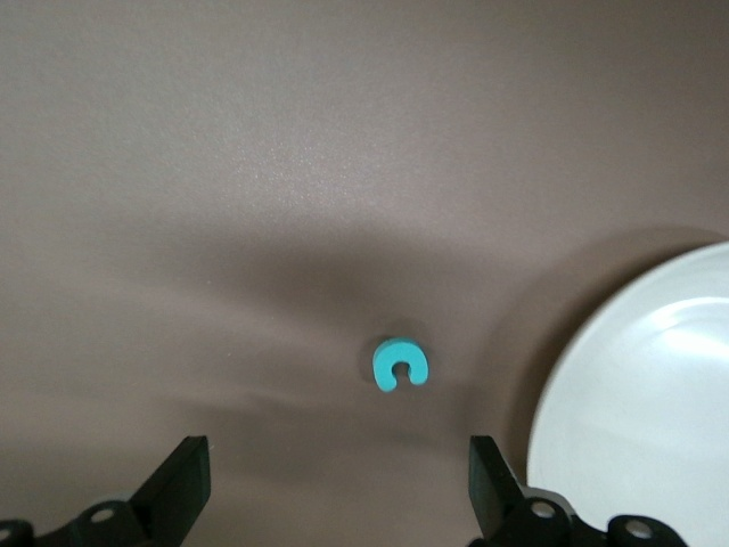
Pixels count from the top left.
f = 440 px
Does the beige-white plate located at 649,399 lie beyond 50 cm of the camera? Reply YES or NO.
NO
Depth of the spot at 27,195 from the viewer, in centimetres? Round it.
approx. 18 cm
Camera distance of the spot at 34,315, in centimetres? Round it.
approx. 19 cm
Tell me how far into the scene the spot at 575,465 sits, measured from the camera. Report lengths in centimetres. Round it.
approx. 22 cm
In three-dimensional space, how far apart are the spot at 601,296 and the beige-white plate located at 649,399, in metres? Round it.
approx. 0.06 m
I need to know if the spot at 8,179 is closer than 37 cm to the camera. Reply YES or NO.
YES
